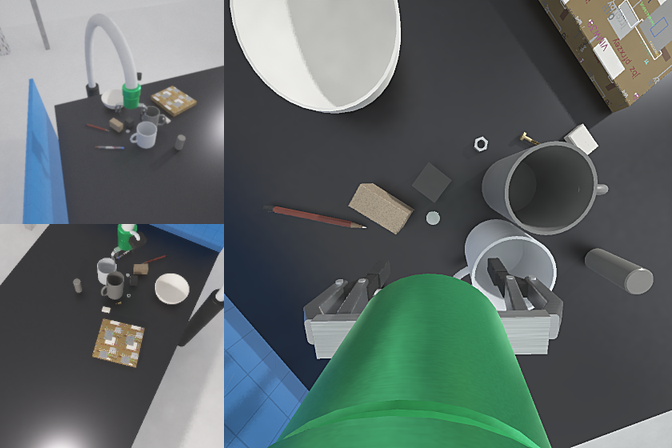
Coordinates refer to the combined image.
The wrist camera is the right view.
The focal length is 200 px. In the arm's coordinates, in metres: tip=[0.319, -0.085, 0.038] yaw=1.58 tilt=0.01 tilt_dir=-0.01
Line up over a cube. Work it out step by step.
Cube: at (432, 182)
Going straight down, the gripper lands at: (442, 230)
Error right in the image ≈ -0.010 m
Error up in the image ≈ 0.070 m
Image right, in the arm's axes = (cos(yaw), sin(yaw)) = (cos(1.58), sin(1.58)) = (-0.009, 1.000)
Image up, in the arm's axes = (-sin(yaw), cos(yaw)) = (-1.000, -0.009)
Move = error right × image right + error up × image up = -0.010 × (-0.009, 1.000) + 0.070 × (-1.000, -0.009) = (-0.070, -0.011) m
New position = tip + move = (0.319, -0.085) + (-0.070, -0.011) = (0.249, -0.096) m
Length of the move = √((-0.070)² + (-0.011)²) = 0.071 m
Already lined up (within 0.02 m)? 0.071 ≥ 0.02, so no
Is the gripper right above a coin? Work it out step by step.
Coin: at (432, 218)
Going straight down, the gripper lands at: (442, 230)
Error right in the image ≈ -0.013 m
Error up in the image ≈ 0.020 m
Image right, in the arm's axes = (cos(yaw), sin(yaw)) = (cos(1.58), sin(1.58)) = (-0.009, 1.000)
Image up, in the arm's axes = (-sin(yaw), cos(yaw)) = (-1.000, -0.009)
Move = error right × image right + error up × image up = -0.013 × (-0.009, 1.000) + 0.020 × (-1.000, -0.009) = (-0.020, -0.013) m
New position = tip + move = (0.319, -0.085) + (-0.020, -0.013) = (0.299, -0.098) m
Length of the move = √((-0.020)² + (-0.013)²) = 0.024 m
Lined up (within 0.02 m)? 0.024 ≥ 0.02, so no
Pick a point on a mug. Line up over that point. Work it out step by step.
Mug: at (509, 253)
Going straight down, the gripper lands at: (442, 230)
Error right in the image ≈ 0.099 m
Error up in the image ≈ -0.037 m
Image right, in the arm's axes = (cos(yaw), sin(yaw)) = (cos(1.58), sin(1.58)) = (-0.009, 1.000)
Image up, in the arm's axes = (-sin(yaw), cos(yaw)) = (-1.000, -0.009)
Move = error right × image right + error up × image up = 0.099 × (-0.009, 1.000) + (-0.037) × (-1.000, -0.009) = (0.036, 0.099) m
New position = tip + move = (0.319, -0.085) + (0.036, 0.099) = (0.355, 0.014) m
Length of the move = √(0.036² + 0.099²) = 0.105 m
Already lined up (within 0.02 m)? 0.105 ≥ 0.02, so no
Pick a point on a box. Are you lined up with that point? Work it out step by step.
Box: at (380, 208)
Going straight down, the gripper lands at: (442, 230)
Error right in the image ≈ -0.073 m
Error up in the image ≈ 0.042 m
Image right, in the arm's axes = (cos(yaw), sin(yaw)) = (cos(1.58), sin(1.58)) = (-0.009, 1.000)
Image up, in the arm's axes = (-sin(yaw), cos(yaw)) = (-1.000, -0.009)
Move = error right × image right + error up × image up = -0.073 × (-0.009, 1.000) + 0.042 × (-1.000, -0.009) = (-0.041, -0.073) m
New position = tip + move = (0.319, -0.085) + (-0.041, -0.073) = (0.278, -0.158) m
Length of the move = √((-0.041)² + (-0.073)²) = 0.084 m
Lined up (within 0.02 m)? 0.084 ≥ 0.02, so no
